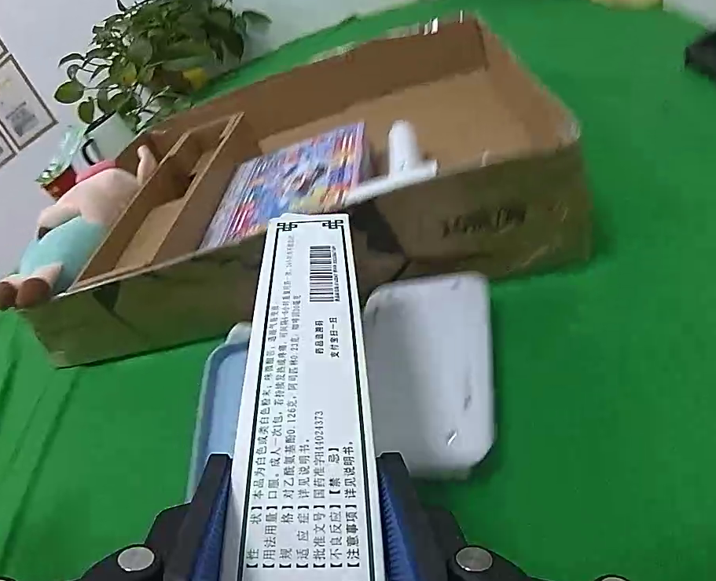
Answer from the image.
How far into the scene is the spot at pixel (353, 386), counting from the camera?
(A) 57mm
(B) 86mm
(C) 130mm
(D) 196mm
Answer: (C)
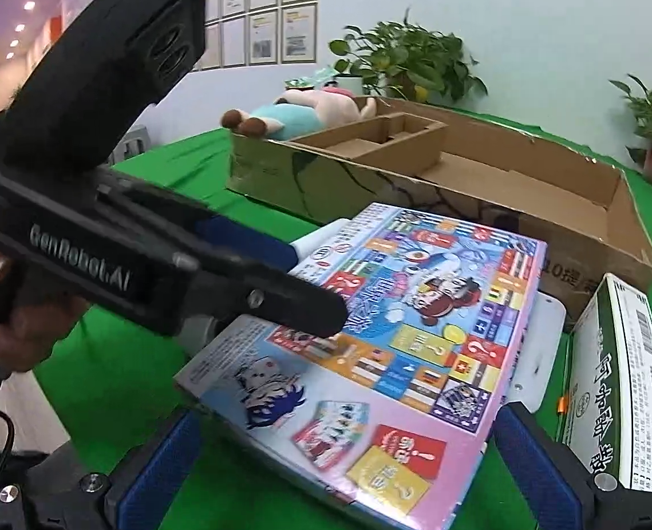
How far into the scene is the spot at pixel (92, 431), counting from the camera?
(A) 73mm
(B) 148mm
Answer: (B)
